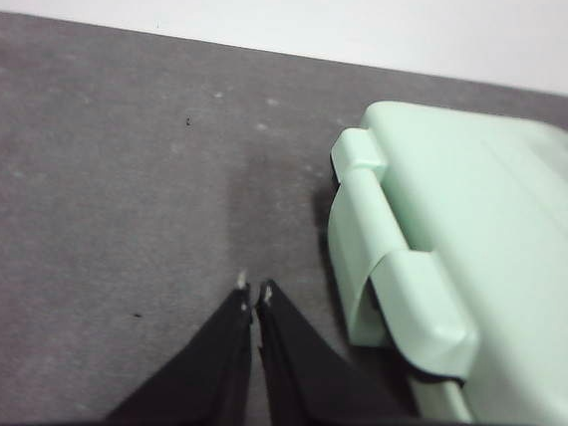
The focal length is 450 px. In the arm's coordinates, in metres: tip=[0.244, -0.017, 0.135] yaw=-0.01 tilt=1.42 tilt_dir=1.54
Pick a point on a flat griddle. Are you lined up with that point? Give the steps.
Flat griddle: pixel (467, 237)
Where the gripper would land if lowered vertically: below the image
Offset right in the image ≈ 0.101 m
Offset up in the image ≈ 0.081 m
Image right, in the arm's axes = (cos(yaw), sin(yaw)) = (cos(-0.01), sin(-0.01)) = (1.000, -0.010)
Image up, in the arm's axes = (-sin(yaw), cos(yaw)) = (0.010, 1.000)
Move = offset right * image right + offset up * image up = 0.101 * (1.000, -0.010) + 0.081 * (0.010, 1.000) = (0.102, 0.080) m
Target = tip + move = (0.244, -0.017) + (0.102, 0.080) = (0.346, 0.063) m
Distance to move = sqrt(0.102^2 + 0.080^2) = 0.130 m
Lined up (within 0.02 m)? 0.130 >= 0.02, so no
